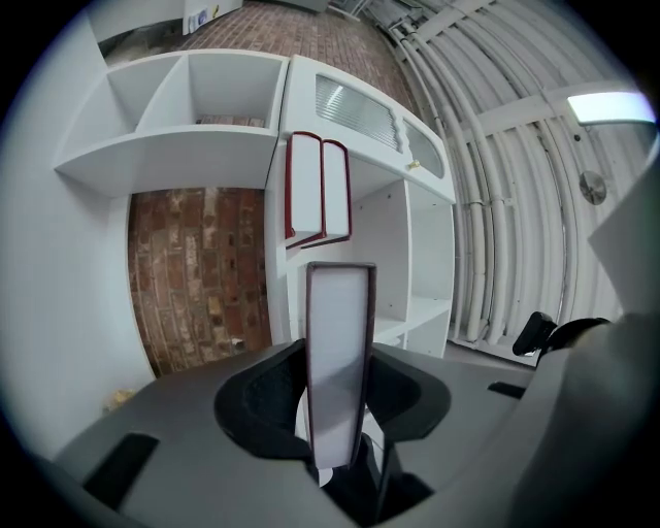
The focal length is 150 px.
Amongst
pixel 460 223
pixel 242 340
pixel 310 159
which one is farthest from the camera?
pixel 460 223

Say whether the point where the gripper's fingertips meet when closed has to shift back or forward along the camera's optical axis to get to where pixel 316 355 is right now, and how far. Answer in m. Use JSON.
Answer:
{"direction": "back", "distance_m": 0.039}

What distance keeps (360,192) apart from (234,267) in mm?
461

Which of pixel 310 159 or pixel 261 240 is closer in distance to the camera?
pixel 310 159

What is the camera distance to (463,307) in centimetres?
97.1

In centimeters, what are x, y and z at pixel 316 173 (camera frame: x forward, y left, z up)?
(21.9, 2.1, 14.1)

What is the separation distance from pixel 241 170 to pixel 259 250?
250mm

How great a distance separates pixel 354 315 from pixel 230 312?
514mm

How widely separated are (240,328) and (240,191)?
454mm

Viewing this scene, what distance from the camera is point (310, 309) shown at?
71 mm

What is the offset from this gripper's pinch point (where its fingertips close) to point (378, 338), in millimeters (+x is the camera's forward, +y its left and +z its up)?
(225, -107, -118)

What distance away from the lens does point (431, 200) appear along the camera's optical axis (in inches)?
19.63

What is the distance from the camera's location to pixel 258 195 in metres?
0.469

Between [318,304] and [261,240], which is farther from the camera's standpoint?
[261,240]

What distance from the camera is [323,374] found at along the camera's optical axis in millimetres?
71

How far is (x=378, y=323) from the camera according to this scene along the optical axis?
0.392 metres

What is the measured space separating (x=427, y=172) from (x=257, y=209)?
1.806 feet

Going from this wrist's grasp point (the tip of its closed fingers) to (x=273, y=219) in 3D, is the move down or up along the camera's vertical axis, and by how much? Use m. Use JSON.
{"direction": "up", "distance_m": 0.127}

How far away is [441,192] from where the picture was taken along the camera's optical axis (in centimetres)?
43.2

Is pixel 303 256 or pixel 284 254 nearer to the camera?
pixel 284 254

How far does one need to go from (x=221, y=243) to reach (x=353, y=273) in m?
0.499

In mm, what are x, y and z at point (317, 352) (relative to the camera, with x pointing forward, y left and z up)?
(71, 6, -43)

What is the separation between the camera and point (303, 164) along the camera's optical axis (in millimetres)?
210

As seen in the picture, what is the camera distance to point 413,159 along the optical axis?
352mm

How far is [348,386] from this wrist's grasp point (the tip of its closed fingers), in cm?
3.9

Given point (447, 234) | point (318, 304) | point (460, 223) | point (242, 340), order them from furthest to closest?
point (460, 223) > point (447, 234) > point (242, 340) > point (318, 304)

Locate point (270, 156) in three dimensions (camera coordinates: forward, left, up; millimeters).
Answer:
(259, 115, 214)
